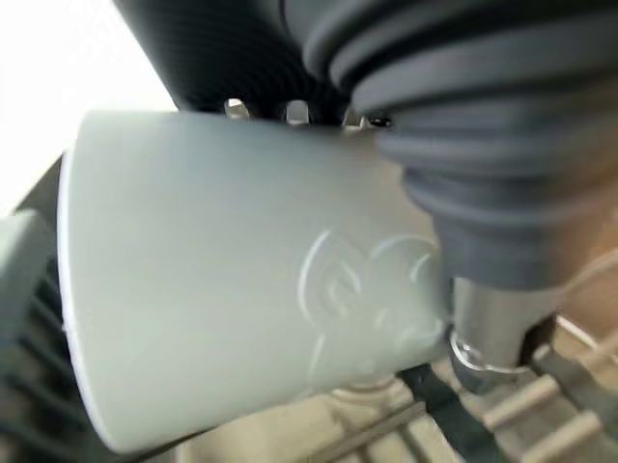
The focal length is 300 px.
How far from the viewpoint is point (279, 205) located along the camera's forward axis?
7.6 cm

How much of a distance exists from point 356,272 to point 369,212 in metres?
0.017

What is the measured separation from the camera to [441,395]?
12.8 cm

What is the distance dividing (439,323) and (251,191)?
0.067 meters

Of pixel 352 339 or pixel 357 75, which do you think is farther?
pixel 352 339

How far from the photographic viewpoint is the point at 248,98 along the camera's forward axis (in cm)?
8.5

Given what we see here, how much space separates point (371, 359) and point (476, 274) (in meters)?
0.038

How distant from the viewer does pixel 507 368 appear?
0.086 metres

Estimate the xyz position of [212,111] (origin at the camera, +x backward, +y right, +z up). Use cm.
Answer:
(-9.0, -3.1, 4.2)

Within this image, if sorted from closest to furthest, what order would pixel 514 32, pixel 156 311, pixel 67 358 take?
pixel 514 32
pixel 156 311
pixel 67 358

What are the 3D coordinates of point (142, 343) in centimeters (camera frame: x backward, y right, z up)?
(-6.7, -3.8, -2.1)

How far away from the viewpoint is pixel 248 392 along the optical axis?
0.264 ft

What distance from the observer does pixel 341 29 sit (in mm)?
50

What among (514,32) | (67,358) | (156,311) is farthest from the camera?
(67,358)

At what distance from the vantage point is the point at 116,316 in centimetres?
6.4

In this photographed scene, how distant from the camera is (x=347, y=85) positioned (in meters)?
0.062

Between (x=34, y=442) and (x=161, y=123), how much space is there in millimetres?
88

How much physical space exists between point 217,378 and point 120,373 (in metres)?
0.021

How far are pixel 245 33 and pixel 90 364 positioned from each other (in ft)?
0.252

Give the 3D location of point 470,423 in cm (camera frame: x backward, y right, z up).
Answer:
(-12.7, 6.6, -7.4)

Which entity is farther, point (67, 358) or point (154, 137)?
point (67, 358)

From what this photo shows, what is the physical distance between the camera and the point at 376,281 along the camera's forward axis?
0.083m
